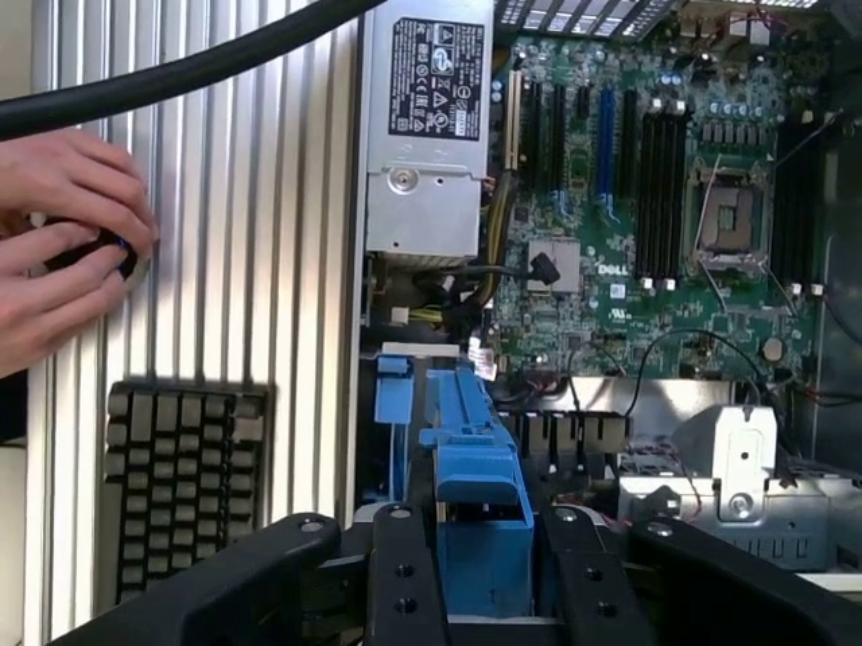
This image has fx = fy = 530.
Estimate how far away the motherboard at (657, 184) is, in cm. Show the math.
Actual span ≈ 25.7 cm
Edge pixels: (652, 341), (662, 43)
Span in the image = √((662 - 652)² + (341 - 43)²) = 298 px
Depth = focal length × actual span / span in the image = 530 × 25.7 / 298 = 45.7 cm
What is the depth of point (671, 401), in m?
0.481
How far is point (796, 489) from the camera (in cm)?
39.4
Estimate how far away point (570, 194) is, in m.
0.452
